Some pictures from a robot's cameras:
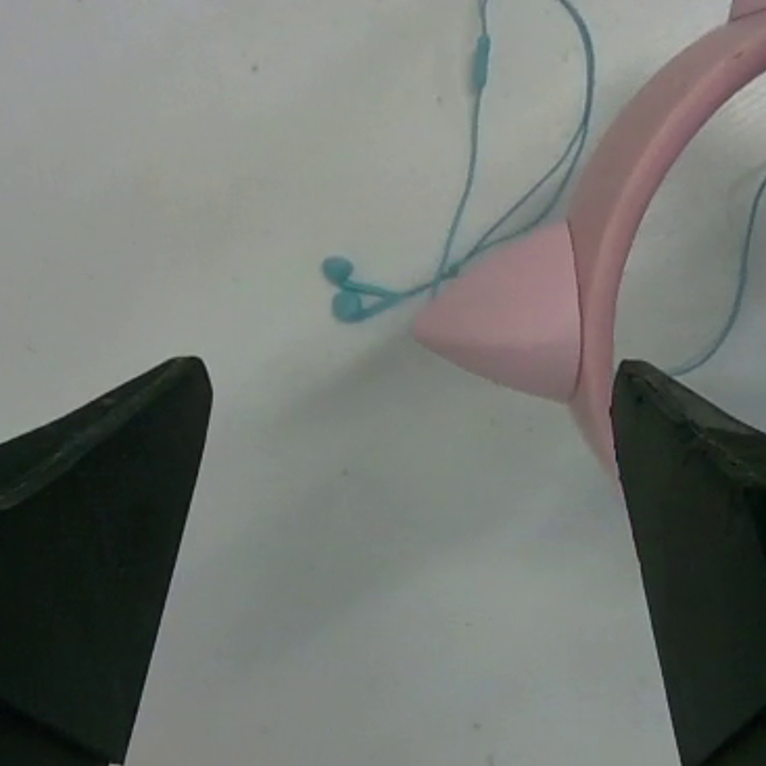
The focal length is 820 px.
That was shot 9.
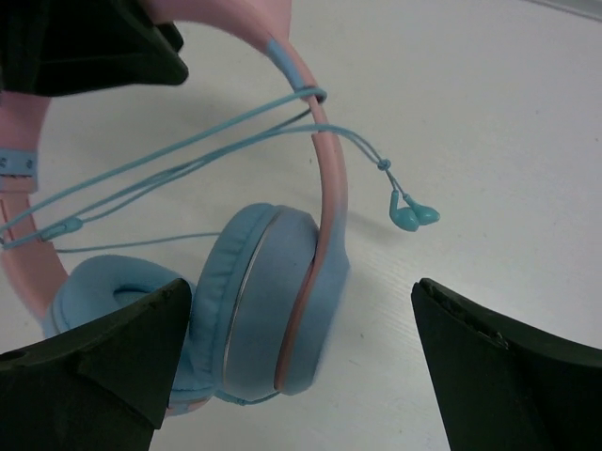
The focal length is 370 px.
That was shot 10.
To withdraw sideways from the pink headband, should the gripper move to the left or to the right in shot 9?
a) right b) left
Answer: b)
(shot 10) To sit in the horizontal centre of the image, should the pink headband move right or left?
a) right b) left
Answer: a)
